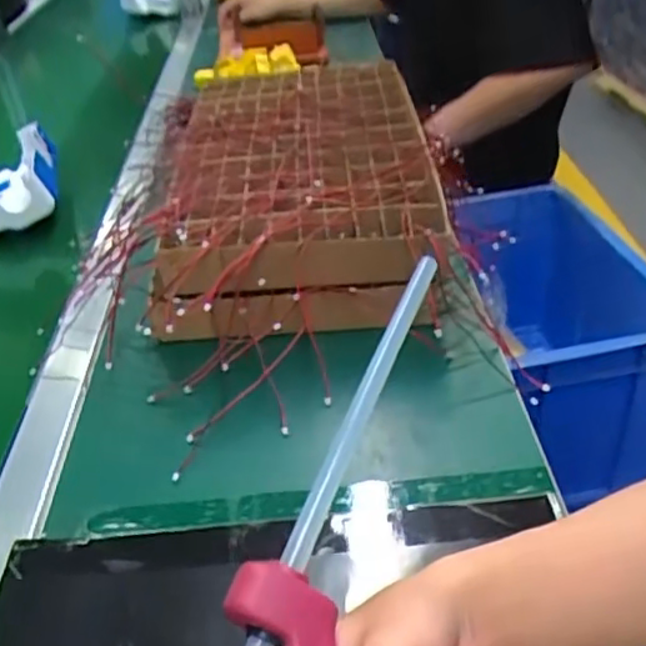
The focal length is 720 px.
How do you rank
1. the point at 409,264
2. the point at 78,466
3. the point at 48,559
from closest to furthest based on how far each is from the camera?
the point at 48,559, the point at 78,466, the point at 409,264

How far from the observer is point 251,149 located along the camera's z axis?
724mm

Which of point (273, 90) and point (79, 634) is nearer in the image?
point (79, 634)

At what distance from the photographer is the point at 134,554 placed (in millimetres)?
465

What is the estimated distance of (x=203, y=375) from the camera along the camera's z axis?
0.58 meters

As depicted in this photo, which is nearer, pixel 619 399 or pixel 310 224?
pixel 310 224

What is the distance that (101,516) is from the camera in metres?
0.49

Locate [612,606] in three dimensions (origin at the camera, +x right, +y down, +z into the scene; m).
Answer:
(0.147, 0.144, 0.361)

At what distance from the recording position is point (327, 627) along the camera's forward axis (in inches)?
11.67

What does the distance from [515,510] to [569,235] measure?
83.1 cm

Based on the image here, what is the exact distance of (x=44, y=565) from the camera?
458mm

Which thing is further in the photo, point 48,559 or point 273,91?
point 273,91

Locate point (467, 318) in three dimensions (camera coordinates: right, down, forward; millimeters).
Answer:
(127, -4, 624)

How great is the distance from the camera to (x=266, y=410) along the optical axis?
545mm

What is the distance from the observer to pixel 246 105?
2.940 feet

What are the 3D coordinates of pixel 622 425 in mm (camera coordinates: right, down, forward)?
(393, 134, 934)

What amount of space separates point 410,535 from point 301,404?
0.14m

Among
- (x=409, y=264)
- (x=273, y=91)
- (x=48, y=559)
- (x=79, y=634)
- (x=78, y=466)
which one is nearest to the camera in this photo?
(x=79, y=634)

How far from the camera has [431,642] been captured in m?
0.30

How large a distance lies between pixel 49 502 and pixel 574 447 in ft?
2.19

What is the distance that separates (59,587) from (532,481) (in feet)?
1.03

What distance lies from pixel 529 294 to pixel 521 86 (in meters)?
0.37

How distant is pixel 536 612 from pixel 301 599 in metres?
0.13
